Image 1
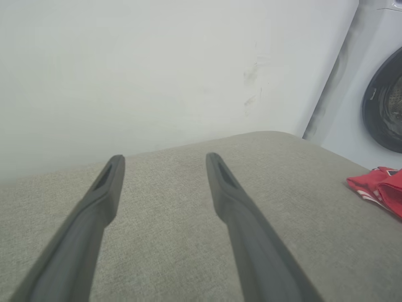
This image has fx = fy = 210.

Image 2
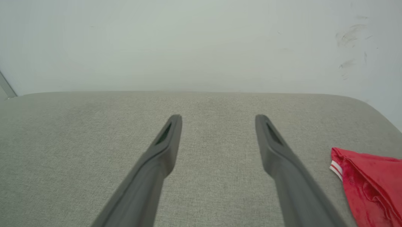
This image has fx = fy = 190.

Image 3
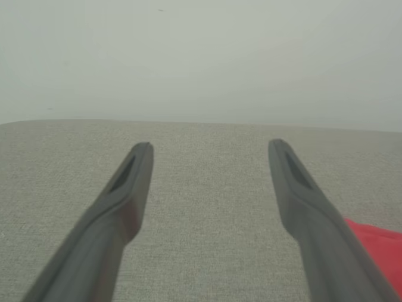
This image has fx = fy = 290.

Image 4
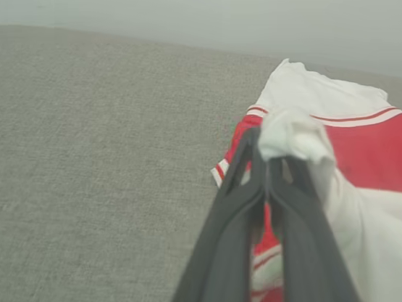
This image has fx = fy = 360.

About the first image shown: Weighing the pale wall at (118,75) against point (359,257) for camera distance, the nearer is point (359,257).
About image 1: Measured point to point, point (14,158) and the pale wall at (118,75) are 280 mm apart.
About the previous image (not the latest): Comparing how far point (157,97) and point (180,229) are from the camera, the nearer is point (180,229).
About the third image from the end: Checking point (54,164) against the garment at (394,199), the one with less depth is the garment at (394,199).
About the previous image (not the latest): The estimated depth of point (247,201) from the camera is 328 mm.
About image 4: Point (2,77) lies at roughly 386 mm from the camera.
